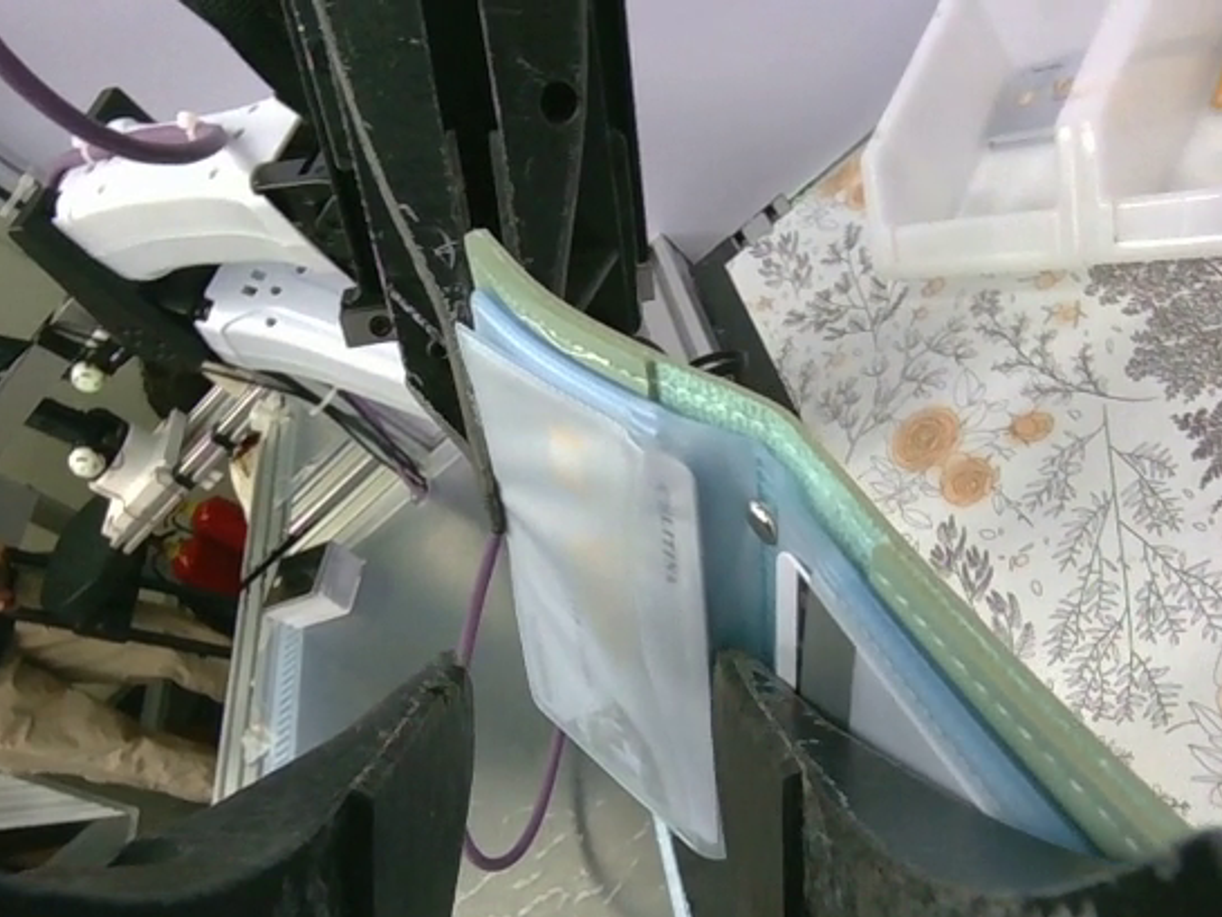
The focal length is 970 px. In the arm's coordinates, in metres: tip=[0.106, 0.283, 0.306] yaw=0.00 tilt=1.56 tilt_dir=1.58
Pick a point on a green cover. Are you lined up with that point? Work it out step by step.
Green cover: at (1106, 797)
Going straight down, the gripper lands at: (644, 699)
Offset right in the picture ≈ 0.066 m
Offset up in the picture ≈ -0.045 m
Picture right, in the arm's axes = (cos(yaw), sin(yaw)) = (cos(0.00), sin(0.00)) = (1.000, 0.000)
Picture up, in the arm's axes = (-sin(yaw), cos(yaw)) = (0.000, 1.000)
Move = offset right × picture right + offset up × picture up = 0.066 × (1.000, 0.000) + (-0.045) × (0.000, 1.000) = (0.066, -0.045) m
Target = tip + move = (0.106, 0.283) + (0.066, -0.045) = (0.172, 0.238) m
Length of the move = √(0.066² + (-0.045)²) = 0.080 m
Lined up (within 0.02 m)? 0.080 ≥ 0.02, so no
